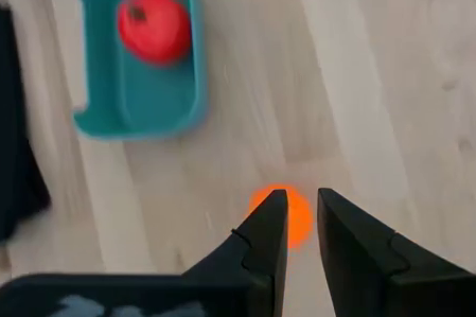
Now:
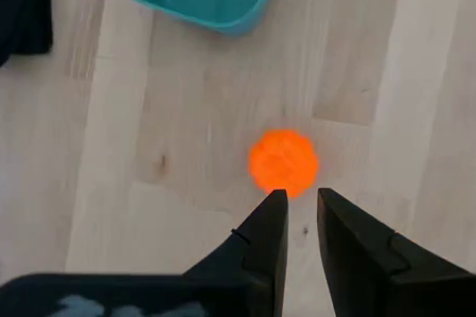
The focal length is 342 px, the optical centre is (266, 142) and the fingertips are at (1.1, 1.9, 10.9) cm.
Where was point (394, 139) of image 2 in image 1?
[366, 153]
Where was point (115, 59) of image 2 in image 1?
[105, 191]
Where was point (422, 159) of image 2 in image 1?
[398, 160]
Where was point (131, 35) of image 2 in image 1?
[112, 166]
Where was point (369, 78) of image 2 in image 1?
[321, 114]
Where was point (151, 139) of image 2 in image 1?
[160, 243]
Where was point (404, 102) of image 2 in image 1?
[359, 119]
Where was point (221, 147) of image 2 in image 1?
[222, 226]
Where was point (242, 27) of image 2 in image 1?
[194, 121]
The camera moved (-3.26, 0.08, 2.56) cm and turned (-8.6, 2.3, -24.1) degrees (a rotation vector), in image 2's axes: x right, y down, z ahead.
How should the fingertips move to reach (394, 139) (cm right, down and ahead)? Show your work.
Same point in image 1: (366, 153)
Lens distortion: small
With the camera's turn undone = (366, 153) rotated by (8.6, -2.3, 24.1) degrees = (349, 140)
Disparity in x = 349 - 394 = -45 px
Pixels from centre = 349 - 266 = 83 px
Depth = (focal length * move right - pixels from centre * move ahead) / disparity = (342 * (-3.26) - 83 * 2.56) / (-45) = (-1114.92 - 212.48) / (-45) = -1327.4 / (-45) = 29.5 cm
Right of the camera = (x - centre x) * depth / focal length = (394 - 266) * 29.5 / 342 = 11.0 cm
Down from the camera = (y - centre y) * depth / focal length = (139 - 142) * 29.5 / 342 = -0.3 cm
From the fingertips = (right, down, depth) - fingertips = (11.0, -0.3, 29.5) - (1.1, 1.9, 10.9) = (9.9, -2.2, 18.6) cm
Would closing now pinch that exact spot? no
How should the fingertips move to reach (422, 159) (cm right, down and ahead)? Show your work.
Same point in image 1: (398, 160)
Lens distortion: small
With the camera's turn undone = (398, 160) rotated by (8.6, -2.3, 24.1) degrees = (374, 159)
Disparity in x = 374 - 422 = -48 px
Pixels from centre = 374 - 266 = 108 px
Depth = (focal length * move right - pixels from centre * move ahead) / disparity = (342 * (-3.26) - 108 * 2.56) / (-48) = (-1114.92 - 276.48) / (-48) = -1391.4 / (-48) = 29.0 cm
Right of the camera = (x - centre x) * depth / focal length = (422 - 266) * 29.0 / 342 = 13.2 cm
Down from the camera = (y - centre y) * depth / focal length = (159 - 142) * 29.0 / 342 = 1.4 cm
From the fingertips = (right, down, depth) - fingertips = (13.2, 1.4, 29.0) - (1.1, 1.9, 10.9) = (12.1, -0.5, 18.1) cm
Would closing now pinch that exact spot? no
